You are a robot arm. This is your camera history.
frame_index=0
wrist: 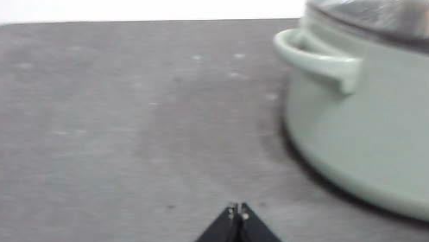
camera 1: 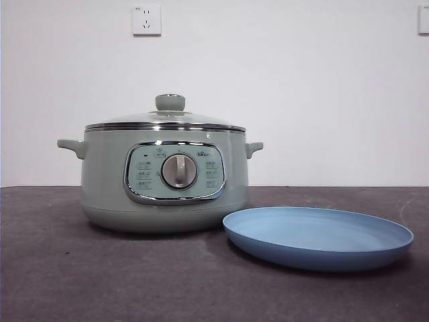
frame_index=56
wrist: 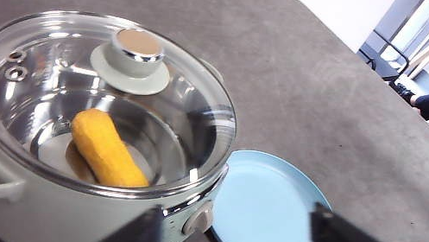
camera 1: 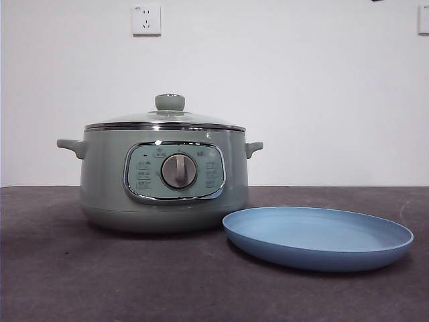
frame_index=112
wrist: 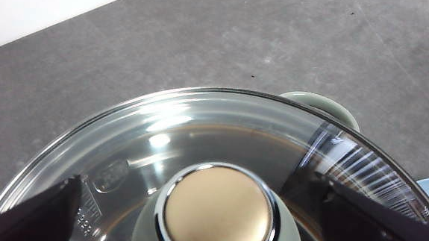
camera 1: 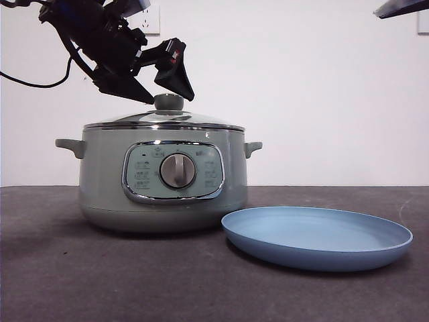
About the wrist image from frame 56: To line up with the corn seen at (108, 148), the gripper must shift left.
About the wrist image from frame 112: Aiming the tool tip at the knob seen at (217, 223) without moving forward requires 8 millimeters to the right and 8 millimeters down.
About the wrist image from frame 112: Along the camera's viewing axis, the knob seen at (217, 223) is 124 millimeters out.
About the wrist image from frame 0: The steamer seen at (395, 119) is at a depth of 248 millimeters.
